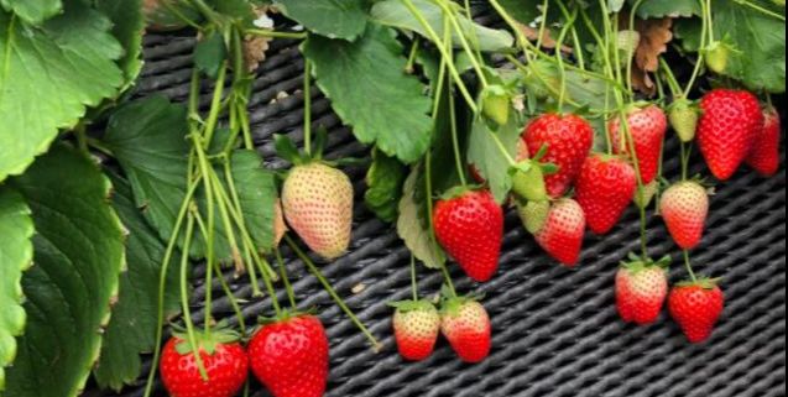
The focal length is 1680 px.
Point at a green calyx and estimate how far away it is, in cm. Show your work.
Pixel: (205, 339)
Endpoints: (176, 344), (240, 335)
Span in pixels = √((240 - 176)² + (344 - 335)²) = 65 px
Physical span ≈ 2.9 cm
Depth = focal length · physical span / span in pixels = 1680 · 2.9 / 65 = 75.0 cm
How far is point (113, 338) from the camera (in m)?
0.73
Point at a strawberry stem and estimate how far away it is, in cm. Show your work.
Pixel: (332, 292)
Endpoints: (285, 235), (380, 349)
Span in pixels = √((380 - 285)² + (349 - 235)²) = 148 px
Physical span ≈ 7.0 cm
Depth = focal length · physical span / span in pixels = 1680 · 7.0 / 148 = 79.5 cm
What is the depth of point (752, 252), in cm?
94.9
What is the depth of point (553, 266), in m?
0.87
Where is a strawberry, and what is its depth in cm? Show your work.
Pixel: (319, 207)
Endpoints: (306, 165), (335, 257)
Span in pixels = √((335 - 306)² + (257 - 165)²) = 96 px
Physical span ≈ 4.4 cm
Depth = focal length · physical span / span in pixels = 1680 · 4.4 / 96 = 77.0 cm
